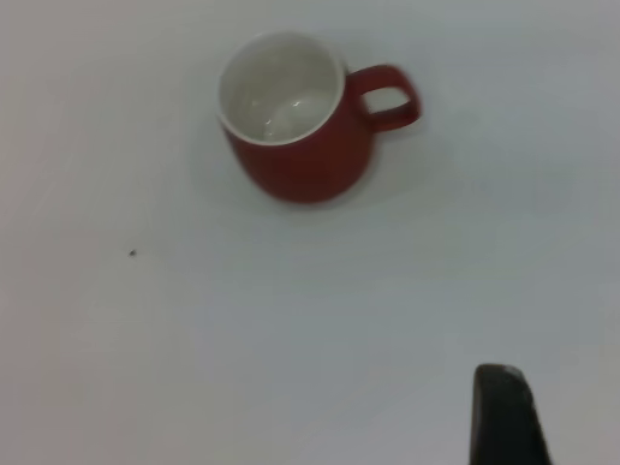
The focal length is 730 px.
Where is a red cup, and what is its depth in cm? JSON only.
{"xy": [303, 144], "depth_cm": 40.6}
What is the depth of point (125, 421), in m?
0.457
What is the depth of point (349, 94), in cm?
42.1
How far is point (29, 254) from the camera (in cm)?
51.0
